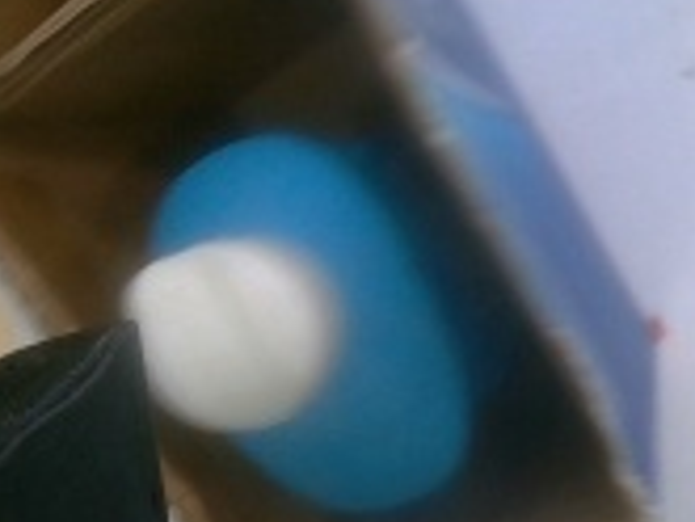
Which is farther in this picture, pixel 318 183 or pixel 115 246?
pixel 115 246

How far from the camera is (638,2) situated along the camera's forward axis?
0.310 m

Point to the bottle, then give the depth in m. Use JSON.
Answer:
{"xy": [360, 347], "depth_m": 0.171}

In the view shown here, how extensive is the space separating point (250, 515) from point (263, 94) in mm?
172

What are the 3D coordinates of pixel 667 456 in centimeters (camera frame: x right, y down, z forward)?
(12.2, 7.5, 33.2)

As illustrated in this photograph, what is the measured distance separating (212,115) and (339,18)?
0.056 m

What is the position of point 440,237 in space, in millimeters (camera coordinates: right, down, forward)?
(21, -5, 198)

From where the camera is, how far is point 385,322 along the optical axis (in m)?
0.175

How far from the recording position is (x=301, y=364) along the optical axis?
0.516 ft

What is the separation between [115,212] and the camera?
0.250m

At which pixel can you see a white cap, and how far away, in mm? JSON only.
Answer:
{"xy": [229, 334], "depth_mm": 154}

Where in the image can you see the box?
(549,242)

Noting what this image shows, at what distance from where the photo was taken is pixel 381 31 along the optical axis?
0.576ft

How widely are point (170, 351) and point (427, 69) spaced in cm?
7.1

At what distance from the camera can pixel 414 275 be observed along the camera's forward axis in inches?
7.22

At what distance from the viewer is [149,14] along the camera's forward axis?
21.4 cm

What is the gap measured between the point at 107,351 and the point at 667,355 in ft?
0.906

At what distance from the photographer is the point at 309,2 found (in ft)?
0.936

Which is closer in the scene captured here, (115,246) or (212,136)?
(115,246)

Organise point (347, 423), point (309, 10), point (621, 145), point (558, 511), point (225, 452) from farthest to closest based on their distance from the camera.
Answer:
point (621, 145)
point (309, 10)
point (225, 452)
point (558, 511)
point (347, 423)
